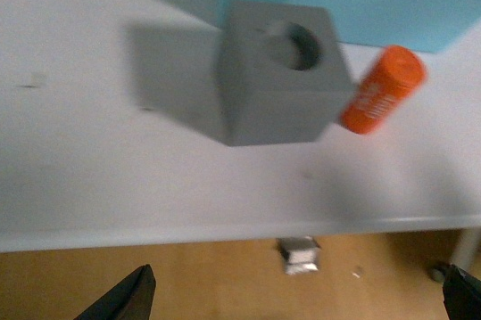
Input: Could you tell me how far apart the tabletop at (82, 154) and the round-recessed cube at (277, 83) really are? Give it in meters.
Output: Around 0.163 meters, point to point.
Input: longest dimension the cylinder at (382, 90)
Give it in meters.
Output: Approximately 0.087 meters.
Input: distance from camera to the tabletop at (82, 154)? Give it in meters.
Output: Maybe 0.281 meters.
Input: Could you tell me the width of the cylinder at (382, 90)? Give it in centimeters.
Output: It measures about 4.0 centimeters.
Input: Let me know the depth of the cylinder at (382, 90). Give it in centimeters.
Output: Depth: 30.8 centimeters.
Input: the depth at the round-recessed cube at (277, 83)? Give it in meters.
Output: The depth is 0.257 meters.
